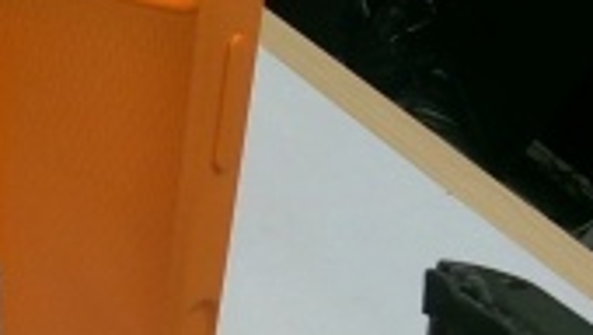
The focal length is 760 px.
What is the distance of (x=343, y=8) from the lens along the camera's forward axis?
1720 mm

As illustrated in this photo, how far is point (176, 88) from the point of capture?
0.118 m

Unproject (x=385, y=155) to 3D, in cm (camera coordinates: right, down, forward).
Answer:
(5.2, -0.6, 48.1)

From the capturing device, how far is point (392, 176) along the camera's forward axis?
0.464m

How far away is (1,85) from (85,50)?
25 millimetres

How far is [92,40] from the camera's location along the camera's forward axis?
0.127m

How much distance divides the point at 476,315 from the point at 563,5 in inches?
71.38

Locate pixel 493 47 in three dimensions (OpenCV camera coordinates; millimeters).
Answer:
(454, -278, 1973)

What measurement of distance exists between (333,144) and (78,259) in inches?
13.27

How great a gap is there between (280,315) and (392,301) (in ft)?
0.213

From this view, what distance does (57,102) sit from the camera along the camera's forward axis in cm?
13.3

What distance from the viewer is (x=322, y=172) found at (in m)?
0.435

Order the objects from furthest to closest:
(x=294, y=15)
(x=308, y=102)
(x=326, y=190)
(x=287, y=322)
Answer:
(x=294, y=15), (x=308, y=102), (x=326, y=190), (x=287, y=322)

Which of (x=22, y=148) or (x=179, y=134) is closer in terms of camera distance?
(x=179, y=134)

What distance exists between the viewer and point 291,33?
0.627m

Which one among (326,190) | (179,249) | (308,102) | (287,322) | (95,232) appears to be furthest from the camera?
(308,102)

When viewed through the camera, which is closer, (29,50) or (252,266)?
(29,50)

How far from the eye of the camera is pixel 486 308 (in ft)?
0.297

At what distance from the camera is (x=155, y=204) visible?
0.124m

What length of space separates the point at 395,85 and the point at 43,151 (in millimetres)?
1976

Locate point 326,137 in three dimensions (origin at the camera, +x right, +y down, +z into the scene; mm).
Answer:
(16, -17, 468)

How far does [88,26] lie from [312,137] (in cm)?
33.8

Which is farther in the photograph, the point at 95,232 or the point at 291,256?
the point at 291,256
